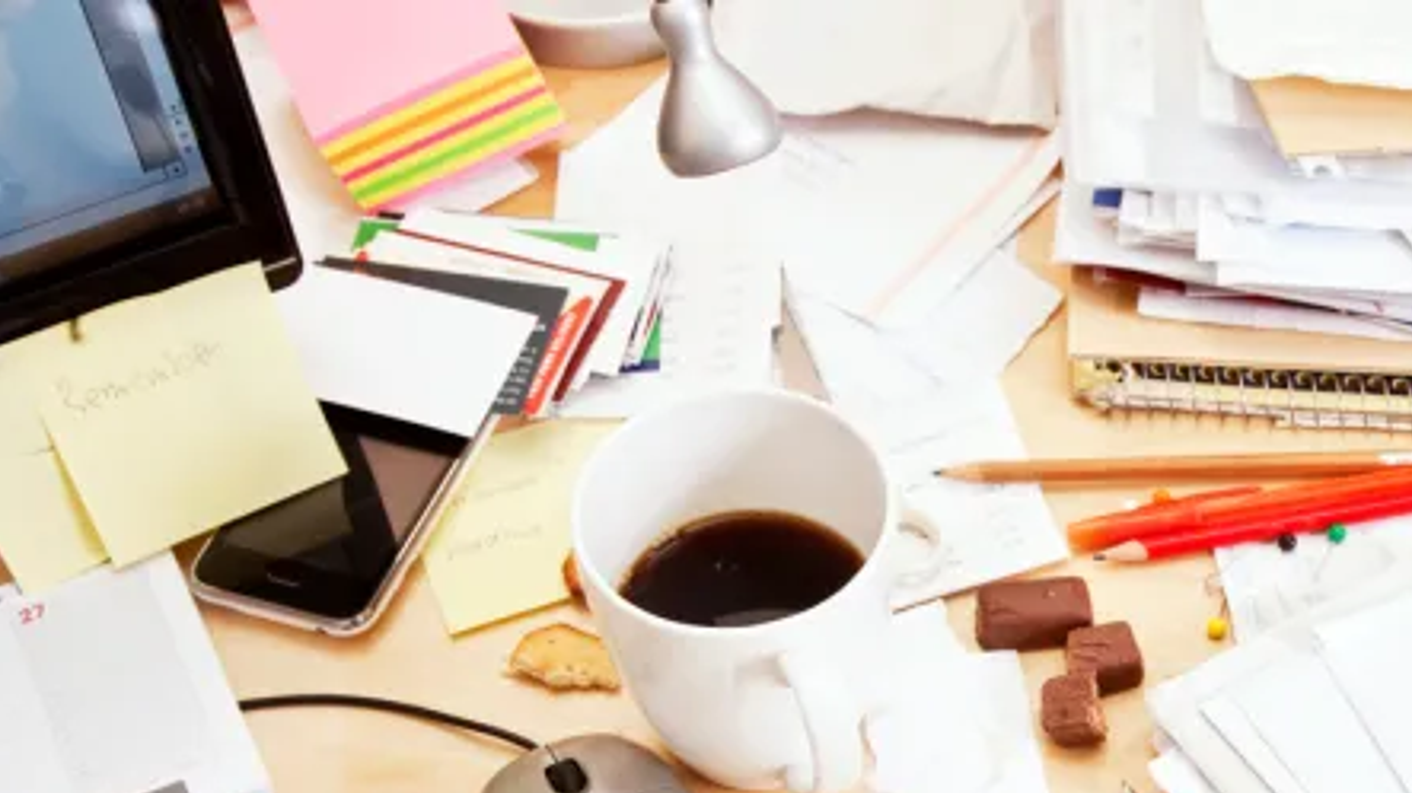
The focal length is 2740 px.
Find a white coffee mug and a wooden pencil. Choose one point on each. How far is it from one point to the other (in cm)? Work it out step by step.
White coffee mug: at (766, 664), depth ≈ 71.3 cm
Wooden pencil: at (1180, 469), depth ≈ 86.2 cm
Offset in the image plane ≈ 12.7 cm
Depth offset = 86.2 − 71.3 = 14.9 cm
Total distance = √(offset in the image plane² + depth offset²) = √(12.7² + 14.9²) = 19.6 cm
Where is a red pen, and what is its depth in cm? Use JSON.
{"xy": [1372, 511], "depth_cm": 84.7}
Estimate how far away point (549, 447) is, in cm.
85.7
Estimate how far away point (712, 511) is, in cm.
77.3
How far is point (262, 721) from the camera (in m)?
0.798
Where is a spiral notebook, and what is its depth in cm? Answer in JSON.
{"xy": [1388, 380], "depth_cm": 88.2}
